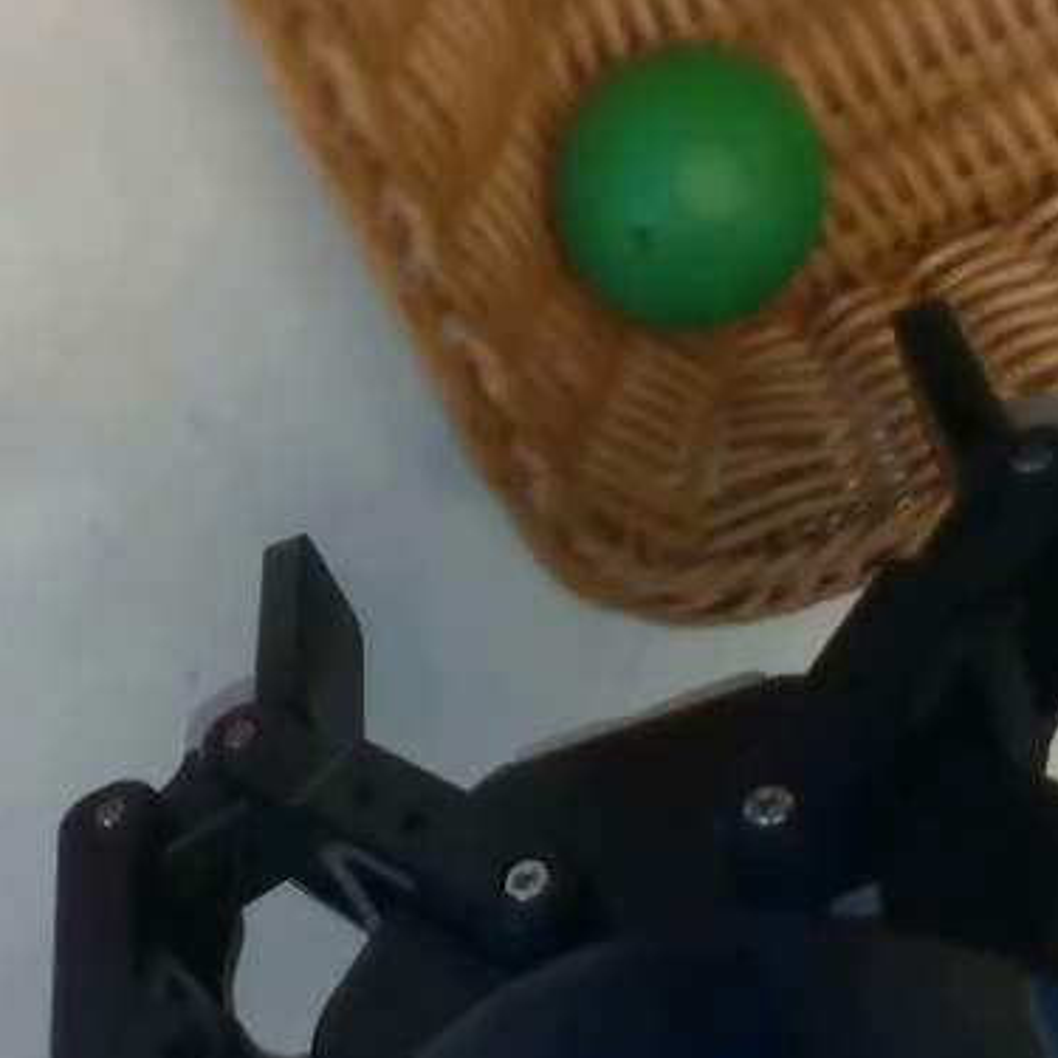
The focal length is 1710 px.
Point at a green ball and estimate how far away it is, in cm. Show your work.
Location: (689, 170)
Edges: (554, 186), (825, 186)
Size in pixels = 825 - 554 = 271 px
True size ≈ 4.5 cm
Depth = focal length * true size / size in pixels = 1710 * 4.5 / 271 = 28.4 cm
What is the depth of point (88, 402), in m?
0.351
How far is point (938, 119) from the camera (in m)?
0.293
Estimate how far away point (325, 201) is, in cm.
32.2
